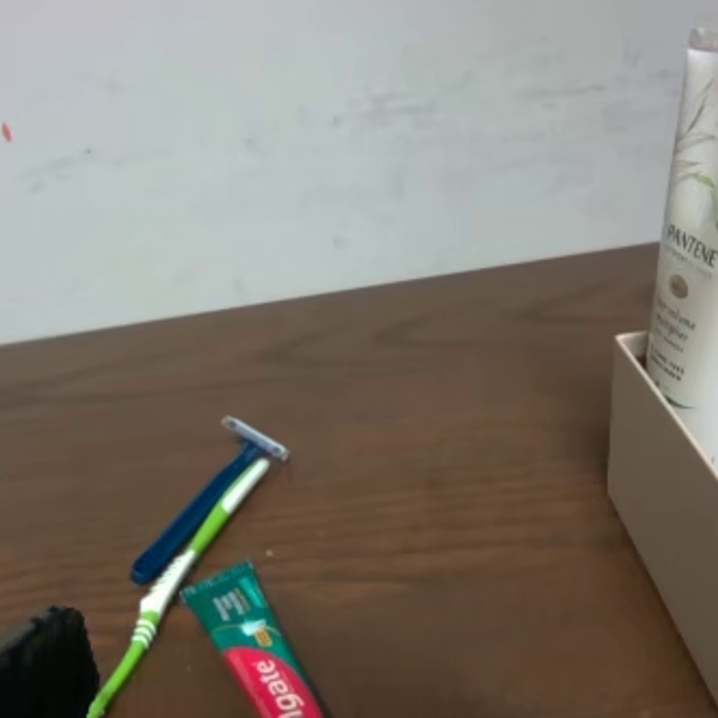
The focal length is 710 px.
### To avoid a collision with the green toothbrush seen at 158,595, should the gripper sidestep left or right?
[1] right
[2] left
1

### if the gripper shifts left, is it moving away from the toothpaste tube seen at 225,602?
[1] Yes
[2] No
2

